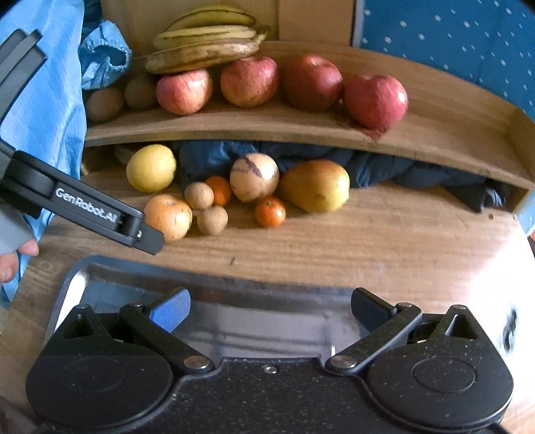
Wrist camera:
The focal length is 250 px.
**Question:** Which direction, left or right, must x grow across the image so that the yellow-orange pear gets a larger x than the orange fruit at pixel column 168, row 217?
**Answer:** Right.

**Question:** A person faces the camera. To push the yellow-orange pear toward the orange fruit at pixel column 168, row 217, which way should they slide it, their left or right?
**Answer:** Right.

